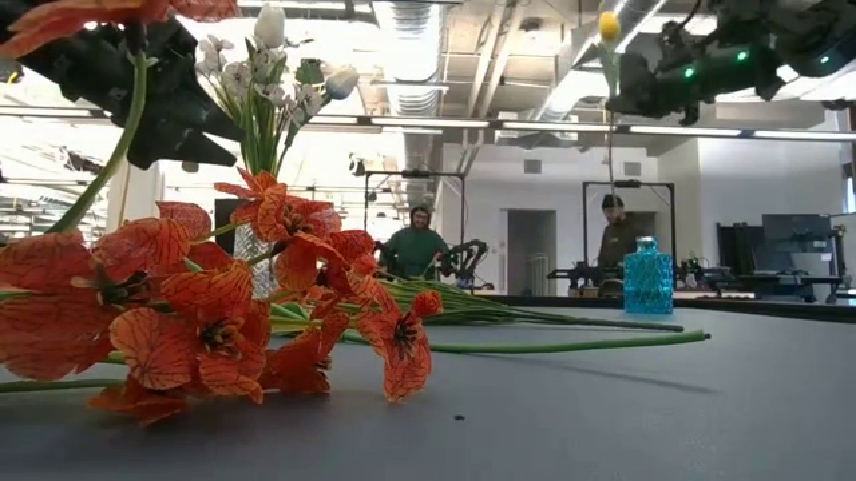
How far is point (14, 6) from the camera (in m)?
0.348
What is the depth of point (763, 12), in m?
0.481
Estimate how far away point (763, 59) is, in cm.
49.3
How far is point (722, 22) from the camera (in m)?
0.526
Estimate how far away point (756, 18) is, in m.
0.499
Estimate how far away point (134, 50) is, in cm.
32.2
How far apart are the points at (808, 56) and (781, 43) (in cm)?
3.5
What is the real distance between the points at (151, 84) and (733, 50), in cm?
61.5
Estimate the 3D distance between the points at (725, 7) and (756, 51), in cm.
7.3
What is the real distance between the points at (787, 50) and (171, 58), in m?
0.614
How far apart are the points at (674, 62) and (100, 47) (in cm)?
63.5
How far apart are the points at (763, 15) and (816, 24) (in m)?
0.056
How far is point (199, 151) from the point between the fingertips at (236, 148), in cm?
4.1
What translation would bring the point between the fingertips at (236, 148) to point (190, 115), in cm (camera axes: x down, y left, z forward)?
-1.8, 1.6, -5.4
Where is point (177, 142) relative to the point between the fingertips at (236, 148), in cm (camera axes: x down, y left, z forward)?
-0.7, 6.0, 0.2
